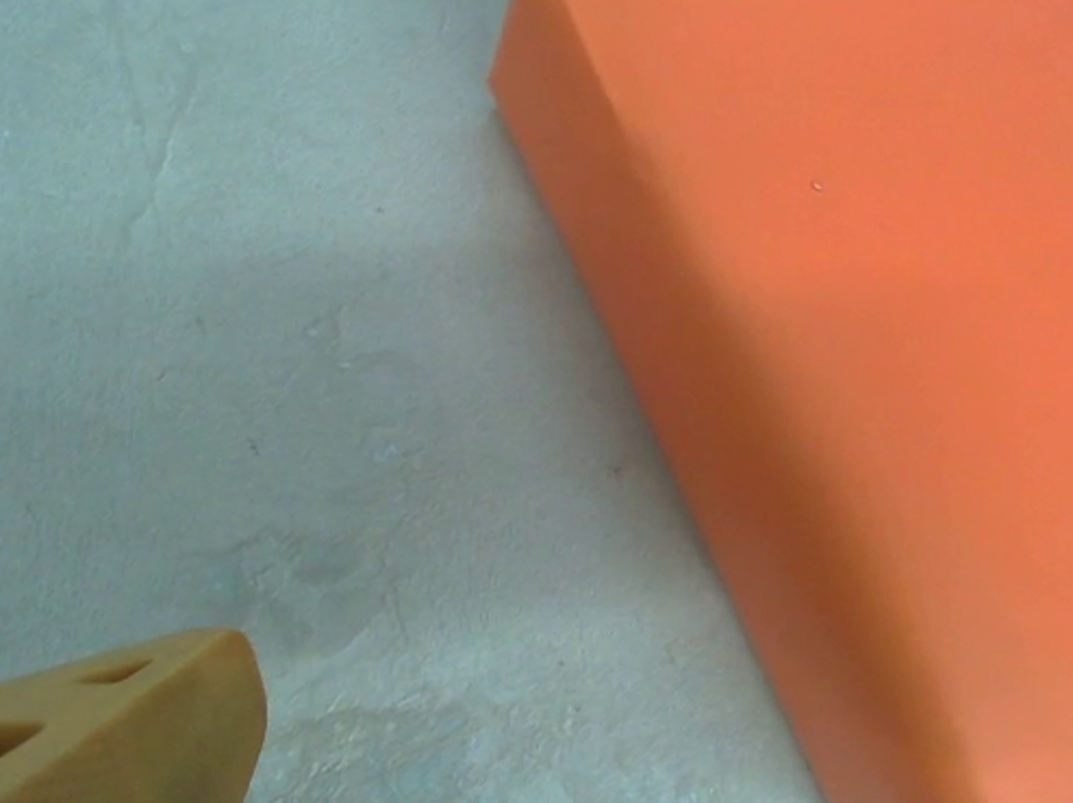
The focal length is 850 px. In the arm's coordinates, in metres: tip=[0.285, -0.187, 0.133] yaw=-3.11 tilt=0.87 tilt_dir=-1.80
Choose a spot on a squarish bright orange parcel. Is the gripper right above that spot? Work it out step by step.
Squarish bright orange parcel: pixel (991, 385)
Spot straight below the gripper: (526, 670)
Offset right in the image ≈ 0.081 m
Offset up in the image ≈ 0.054 m
Image right, in the arm's axes = (cos(yaw), sin(yaw)) = (cos(-3.11), sin(-3.11)) = (-1.000, -0.032)
Image up, in the arm's axes = (-sin(yaw), cos(yaw)) = (0.032, -1.000)
Move = offset right × image right + offset up × image up = 0.081 × (-1.000, -0.032) + 0.054 × (0.032, -1.000) = (-0.079, -0.057) m
New position = tip + move = (0.285, -0.187) + (-0.079, -0.057) = (0.206, -0.244) m
Distance to move = √((-0.079)² + (-0.057)²) = 0.097 m
Lined up (within 0.02 m)? 0.097 ≥ 0.02, so no
